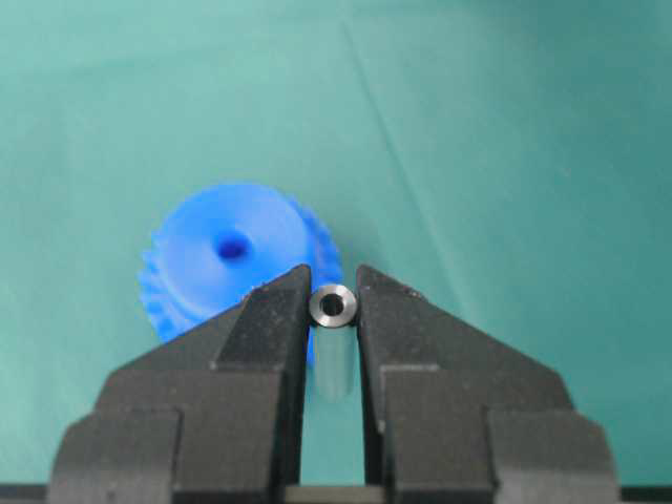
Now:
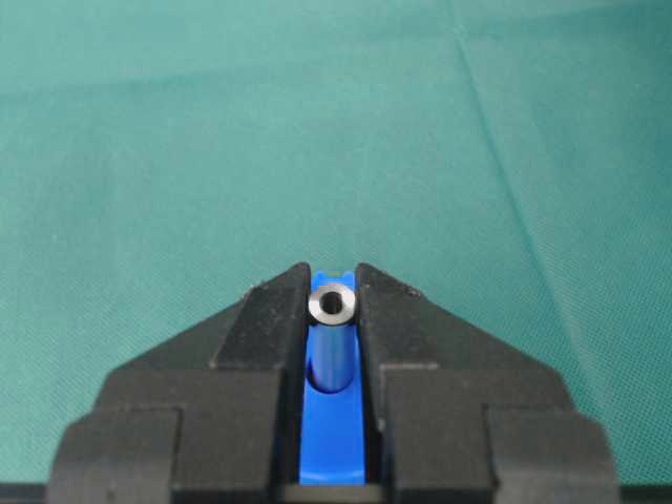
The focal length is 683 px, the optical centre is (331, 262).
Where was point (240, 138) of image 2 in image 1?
[172, 105]
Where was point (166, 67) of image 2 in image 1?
[110, 56]
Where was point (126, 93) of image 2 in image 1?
[78, 77]
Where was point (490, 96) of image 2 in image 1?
[373, 62]
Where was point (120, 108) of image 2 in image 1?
[73, 89]
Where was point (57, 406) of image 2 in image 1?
[31, 310]
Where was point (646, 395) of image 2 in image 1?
[487, 270]
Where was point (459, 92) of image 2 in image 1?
[348, 61]
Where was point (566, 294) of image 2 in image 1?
[429, 204]
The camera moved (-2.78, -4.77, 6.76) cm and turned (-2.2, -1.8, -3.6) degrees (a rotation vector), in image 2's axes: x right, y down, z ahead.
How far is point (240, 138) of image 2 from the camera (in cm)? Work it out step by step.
Match in image 1: (172, 105)
Lens distortion: small
With the camera's turn undone = (172, 105) rotated by (2.2, 1.8, 3.6) degrees = (204, 69)
Parallax in y = 69 - 138 = -69 px
Pixels from centre = 69 - 262 = -193 px
Depth = (focal length * move down - pixels from centre * move ahead) / parallax = (683 * (-4.77) - (-193) * 6.76) / (-69) = (-3257.91 - (-1304.68)) / (-69) = -1953.23 / (-69) = 28.3 cm
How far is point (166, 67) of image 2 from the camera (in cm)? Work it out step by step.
Match in image 1: (110, 56)
Lens distortion: small
With the camera's turn undone = (110, 56) rotated by (2.2, 1.8, 3.6) degrees = (145, 16)
Parallax in y = 16 - 67 = -51 px
Pixels from centre = 16 - 262 = -246 px
Depth = (focal length * move down - pixels from centre * move ahead) / parallax = (683 * (-4.77) - (-246) * 6.76) / (-51) = (-3257.91 - (-1662.96)) / (-51) = -1594.95 / (-51) = 31.3 cm
